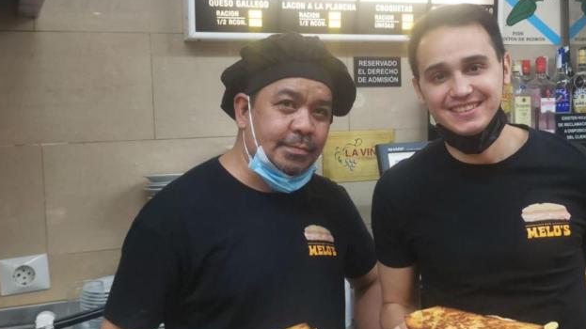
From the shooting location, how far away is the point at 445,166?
1438 millimetres

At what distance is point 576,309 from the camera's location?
1.39 meters

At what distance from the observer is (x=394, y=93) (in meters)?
2.55

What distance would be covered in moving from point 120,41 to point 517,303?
146 cm

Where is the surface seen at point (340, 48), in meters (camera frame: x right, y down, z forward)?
(0.16, -0.40, 2.49)

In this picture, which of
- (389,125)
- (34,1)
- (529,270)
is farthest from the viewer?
(389,125)

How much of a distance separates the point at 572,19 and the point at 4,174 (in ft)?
6.87

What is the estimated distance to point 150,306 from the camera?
1.36 meters

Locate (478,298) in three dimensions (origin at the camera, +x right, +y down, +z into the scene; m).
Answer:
(0.37, 0.26, 1.37)

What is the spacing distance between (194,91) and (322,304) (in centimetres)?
108

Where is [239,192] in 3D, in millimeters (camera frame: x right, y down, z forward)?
(-108, 57, 1449)

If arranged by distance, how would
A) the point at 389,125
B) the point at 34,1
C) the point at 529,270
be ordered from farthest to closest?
1. the point at 389,125
2. the point at 34,1
3. the point at 529,270

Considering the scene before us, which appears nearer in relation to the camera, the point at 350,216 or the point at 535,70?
the point at 350,216

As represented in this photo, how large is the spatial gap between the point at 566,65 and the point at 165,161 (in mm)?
1469

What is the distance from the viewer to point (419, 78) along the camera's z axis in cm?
143

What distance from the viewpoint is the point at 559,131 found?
8.13 feet

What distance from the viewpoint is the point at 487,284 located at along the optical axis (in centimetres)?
136

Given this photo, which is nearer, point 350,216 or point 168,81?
point 350,216

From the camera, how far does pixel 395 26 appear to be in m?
2.51

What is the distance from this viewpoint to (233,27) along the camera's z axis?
7.59 feet

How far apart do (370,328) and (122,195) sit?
0.97 metres

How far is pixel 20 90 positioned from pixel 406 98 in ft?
4.18
